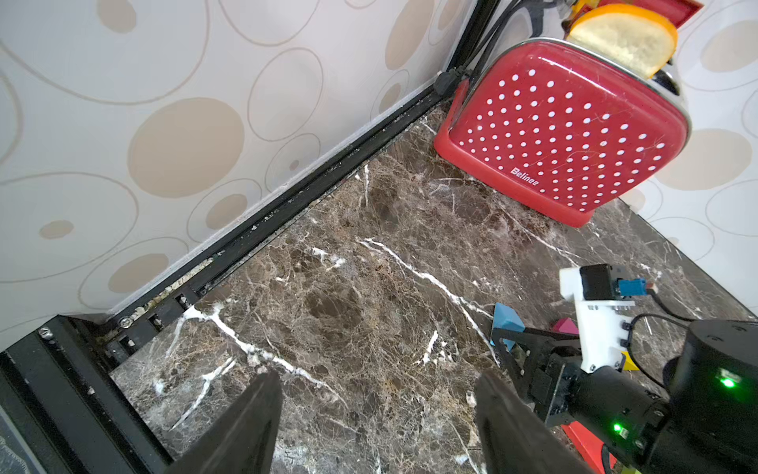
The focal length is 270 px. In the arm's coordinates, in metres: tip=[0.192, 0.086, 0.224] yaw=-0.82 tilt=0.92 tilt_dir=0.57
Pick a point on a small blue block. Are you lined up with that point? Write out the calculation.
Small blue block: at (506, 320)
Where the gripper would land if it went straight down: (332, 373)
Error right in the picture ≈ 0.220 m
Error up in the picture ≈ 0.056 m
Picture right, in the arm's axes = (cos(yaw), sin(yaw)) = (cos(-0.82), sin(-0.82)) = (0.682, -0.731)
Picture up, in the arm's axes = (-sin(yaw), cos(yaw)) = (0.731, 0.682)
Move = error right × picture right + error up × picture up = 0.220 × (0.682, -0.731) + 0.056 × (0.731, 0.682) = (0.191, -0.123) m
Goal = tip + move = (0.192, 0.086) + (0.191, -0.123) = (0.383, -0.037) m
Distance to move = √(0.191² + (-0.123)²) = 0.227 m
Lined up (within 0.02 m)? 0.227 ≥ 0.02, so no
